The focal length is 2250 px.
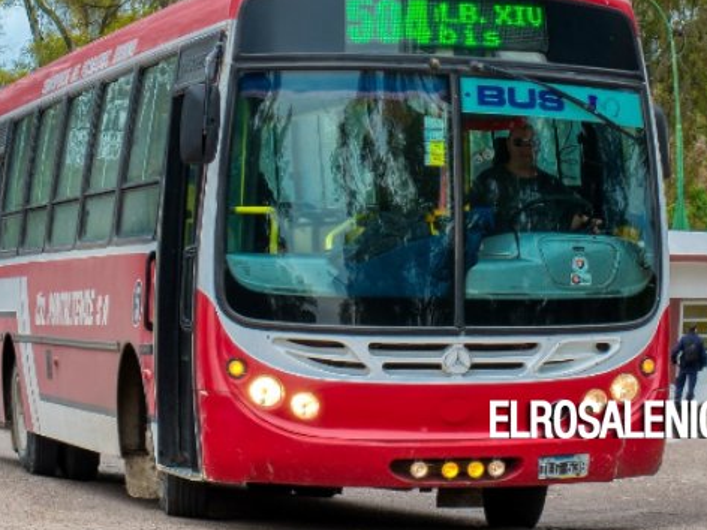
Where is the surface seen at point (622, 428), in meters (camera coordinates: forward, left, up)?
(12.83, -1.54, -0.94)

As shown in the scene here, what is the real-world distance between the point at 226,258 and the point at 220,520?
219 centimetres

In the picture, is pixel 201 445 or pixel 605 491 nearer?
pixel 201 445

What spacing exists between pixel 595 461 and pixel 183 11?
392 centimetres

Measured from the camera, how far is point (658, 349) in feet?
42.6

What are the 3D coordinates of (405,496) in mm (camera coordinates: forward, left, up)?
(19079, -438, -1963)

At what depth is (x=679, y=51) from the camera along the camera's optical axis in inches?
1946

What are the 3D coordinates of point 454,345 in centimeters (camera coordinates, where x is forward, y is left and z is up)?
(1242, -56, -44)

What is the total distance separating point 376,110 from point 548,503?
19.2ft

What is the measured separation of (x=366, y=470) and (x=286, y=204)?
1.54 metres

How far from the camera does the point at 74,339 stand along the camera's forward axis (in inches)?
642

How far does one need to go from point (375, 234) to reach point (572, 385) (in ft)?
4.61

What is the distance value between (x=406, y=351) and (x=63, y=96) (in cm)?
583

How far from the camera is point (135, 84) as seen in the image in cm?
1502

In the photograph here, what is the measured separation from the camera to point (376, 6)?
12.9 metres

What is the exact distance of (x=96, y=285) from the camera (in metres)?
15.5

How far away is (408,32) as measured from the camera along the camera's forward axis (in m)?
12.8

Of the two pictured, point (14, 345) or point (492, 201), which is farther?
point (14, 345)

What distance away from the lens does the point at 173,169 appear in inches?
540

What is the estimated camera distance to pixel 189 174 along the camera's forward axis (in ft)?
44.3

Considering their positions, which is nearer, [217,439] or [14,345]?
[217,439]
